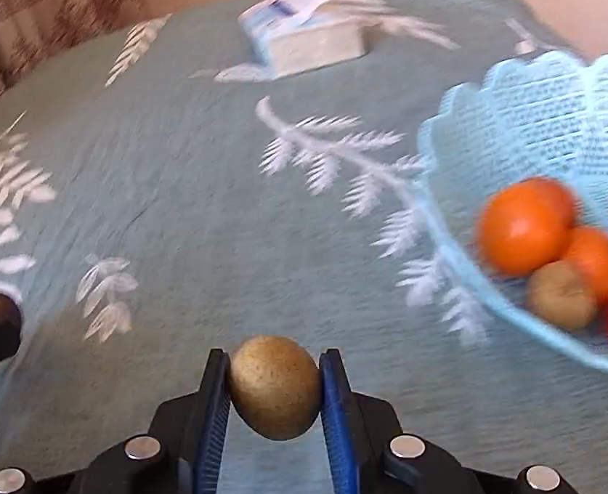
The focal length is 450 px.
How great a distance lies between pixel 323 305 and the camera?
0.21 metres

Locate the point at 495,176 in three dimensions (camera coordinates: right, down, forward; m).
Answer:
(0.107, -0.039, 0.232)

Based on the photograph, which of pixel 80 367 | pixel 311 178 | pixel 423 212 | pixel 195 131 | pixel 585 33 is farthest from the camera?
pixel 585 33

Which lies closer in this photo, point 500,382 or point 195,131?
point 500,382

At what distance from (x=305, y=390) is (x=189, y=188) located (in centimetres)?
22.0

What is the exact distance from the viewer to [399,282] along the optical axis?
21.3 cm

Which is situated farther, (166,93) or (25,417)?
(166,93)

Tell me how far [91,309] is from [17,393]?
2.58 inches

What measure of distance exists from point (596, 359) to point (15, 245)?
361 millimetres

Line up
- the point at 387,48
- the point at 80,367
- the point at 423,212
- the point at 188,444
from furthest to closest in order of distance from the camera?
1. the point at 387,48
2. the point at 423,212
3. the point at 80,367
4. the point at 188,444

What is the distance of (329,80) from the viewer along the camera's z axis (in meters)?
0.38

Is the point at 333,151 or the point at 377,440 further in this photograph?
the point at 333,151

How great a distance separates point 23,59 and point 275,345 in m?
0.81

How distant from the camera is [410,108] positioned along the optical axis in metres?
0.32

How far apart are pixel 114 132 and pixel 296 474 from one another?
35.2 cm

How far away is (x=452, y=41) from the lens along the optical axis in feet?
1.33

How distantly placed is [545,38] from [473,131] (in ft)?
0.93

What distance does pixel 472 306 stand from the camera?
7.70 inches

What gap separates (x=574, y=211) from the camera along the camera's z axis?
0.19 metres

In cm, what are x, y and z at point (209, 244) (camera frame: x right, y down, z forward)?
(-5.5, -0.2, 25.6)

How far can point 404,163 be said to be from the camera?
0.28 m

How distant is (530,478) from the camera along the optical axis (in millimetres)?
65

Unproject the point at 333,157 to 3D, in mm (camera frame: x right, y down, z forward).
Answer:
(20, -60, 294)
